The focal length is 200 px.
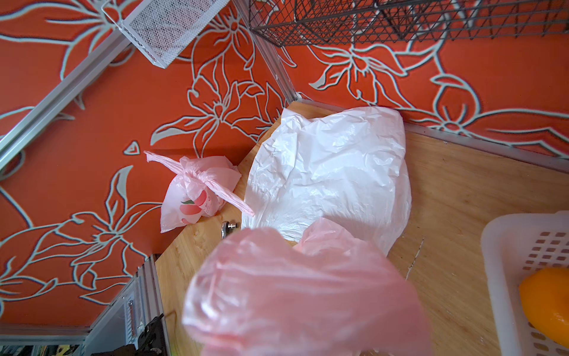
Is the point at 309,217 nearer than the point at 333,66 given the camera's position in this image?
Yes

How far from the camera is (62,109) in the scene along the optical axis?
0.421m

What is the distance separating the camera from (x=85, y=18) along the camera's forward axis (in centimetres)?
41.3

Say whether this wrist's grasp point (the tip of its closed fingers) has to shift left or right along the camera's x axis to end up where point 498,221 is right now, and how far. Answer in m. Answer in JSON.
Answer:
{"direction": "right", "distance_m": 0.246}

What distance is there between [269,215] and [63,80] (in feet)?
1.650

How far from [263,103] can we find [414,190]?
547 millimetres

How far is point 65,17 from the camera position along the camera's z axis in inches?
15.63

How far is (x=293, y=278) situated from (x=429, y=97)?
1.435ft

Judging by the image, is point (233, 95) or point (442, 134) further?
point (233, 95)

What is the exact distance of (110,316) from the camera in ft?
2.071

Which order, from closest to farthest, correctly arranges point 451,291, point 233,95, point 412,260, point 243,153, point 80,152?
point 451,291
point 412,260
point 80,152
point 233,95
point 243,153

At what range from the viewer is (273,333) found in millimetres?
63

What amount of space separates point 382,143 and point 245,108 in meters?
0.470

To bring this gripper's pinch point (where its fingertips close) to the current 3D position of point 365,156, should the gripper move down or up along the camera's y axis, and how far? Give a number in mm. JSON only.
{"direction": "up", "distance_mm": 84}

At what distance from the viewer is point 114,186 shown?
0.555m

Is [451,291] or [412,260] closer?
[451,291]

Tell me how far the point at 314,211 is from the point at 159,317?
483 mm

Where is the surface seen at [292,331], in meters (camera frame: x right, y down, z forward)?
(0.005, 0.047, 0.064)

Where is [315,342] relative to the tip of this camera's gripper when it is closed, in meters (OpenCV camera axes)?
(0.023, 0.049, 0.030)

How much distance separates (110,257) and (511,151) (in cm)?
100.7

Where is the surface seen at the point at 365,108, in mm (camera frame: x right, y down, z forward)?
(209, -147, 479)

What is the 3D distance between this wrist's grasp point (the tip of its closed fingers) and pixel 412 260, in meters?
0.331

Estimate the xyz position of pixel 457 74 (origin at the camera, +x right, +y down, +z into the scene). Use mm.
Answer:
(304, -156, 337)

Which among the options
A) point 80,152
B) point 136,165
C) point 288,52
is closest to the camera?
point 80,152

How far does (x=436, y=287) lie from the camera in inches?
11.70

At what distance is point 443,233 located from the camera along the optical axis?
1.071 feet

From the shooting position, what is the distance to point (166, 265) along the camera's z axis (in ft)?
2.035
